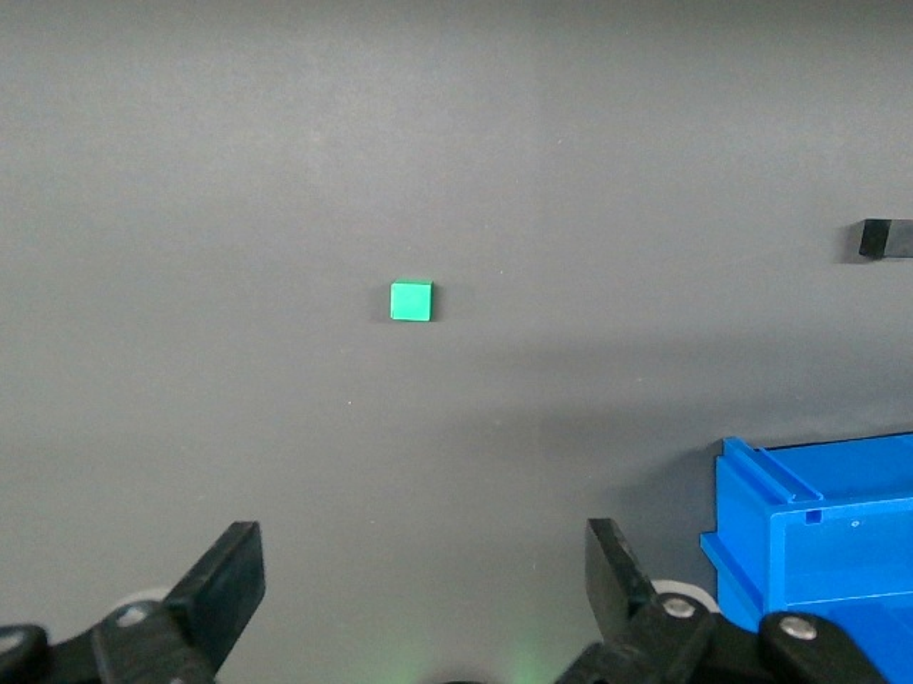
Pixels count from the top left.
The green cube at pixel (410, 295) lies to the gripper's left.
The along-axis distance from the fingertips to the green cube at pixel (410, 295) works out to 379 mm.
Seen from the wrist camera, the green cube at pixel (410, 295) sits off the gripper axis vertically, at 80 mm up.
